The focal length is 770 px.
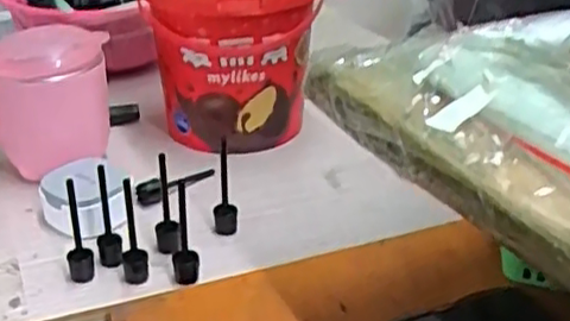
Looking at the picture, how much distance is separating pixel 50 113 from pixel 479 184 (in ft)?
1.15

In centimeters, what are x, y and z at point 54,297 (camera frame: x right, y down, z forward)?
(-12.8, 7.6, 42.0)

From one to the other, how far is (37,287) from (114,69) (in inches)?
11.87

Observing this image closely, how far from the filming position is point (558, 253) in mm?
233

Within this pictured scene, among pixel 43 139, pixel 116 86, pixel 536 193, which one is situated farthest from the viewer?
pixel 116 86

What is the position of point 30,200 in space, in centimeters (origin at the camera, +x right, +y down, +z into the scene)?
(-17.1, 2.7, 50.4)

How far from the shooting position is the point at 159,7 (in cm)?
53.8

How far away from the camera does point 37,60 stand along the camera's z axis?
49.5cm

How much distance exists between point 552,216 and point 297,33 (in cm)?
33.0

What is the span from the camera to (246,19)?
509mm

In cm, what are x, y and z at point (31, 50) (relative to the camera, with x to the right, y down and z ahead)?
(-17.1, -7.4, 50.6)

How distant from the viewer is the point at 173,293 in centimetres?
42.2

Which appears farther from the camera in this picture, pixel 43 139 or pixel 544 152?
pixel 43 139

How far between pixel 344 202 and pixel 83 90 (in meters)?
0.19

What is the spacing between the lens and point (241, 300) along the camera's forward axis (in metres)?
0.41

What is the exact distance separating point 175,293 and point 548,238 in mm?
237

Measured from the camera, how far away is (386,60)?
1.153 feet

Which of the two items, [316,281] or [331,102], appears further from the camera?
[316,281]

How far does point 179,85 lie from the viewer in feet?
1.83

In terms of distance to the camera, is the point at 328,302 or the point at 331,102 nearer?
the point at 331,102

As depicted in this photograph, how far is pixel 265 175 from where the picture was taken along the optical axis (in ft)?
1.79

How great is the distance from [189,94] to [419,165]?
29.2 centimetres

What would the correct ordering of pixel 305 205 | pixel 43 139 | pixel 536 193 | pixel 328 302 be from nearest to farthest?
pixel 536 193
pixel 328 302
pixel 305 205
pixel 43 139
